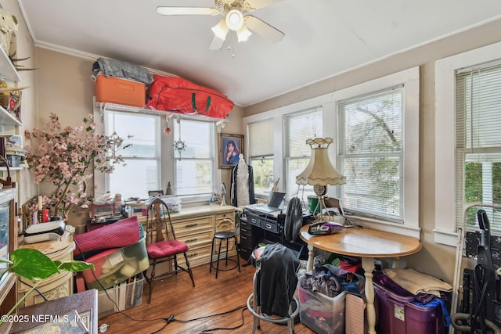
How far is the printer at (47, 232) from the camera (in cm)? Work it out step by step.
Opposite edges: (23, 235), (65, 228)
Real size ~ 32.6 cm
Size in the image = sqrt((65 - 23)**2 + (235 - 228)**2) = 43 px
Focal length ~ 230 px
Depth = focal length * real size / size in the image = 230 * 32.6 / 43 = 174.4 cm
